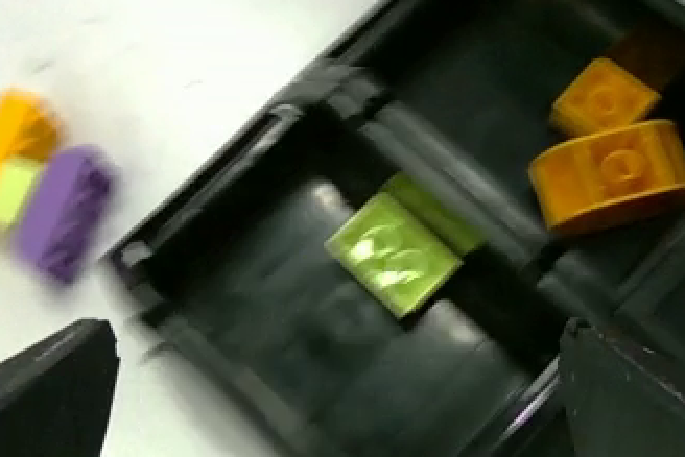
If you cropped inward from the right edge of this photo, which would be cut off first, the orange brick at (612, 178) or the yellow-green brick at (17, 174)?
The orange brick
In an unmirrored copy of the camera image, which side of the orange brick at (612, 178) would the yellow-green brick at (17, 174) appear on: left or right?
Left
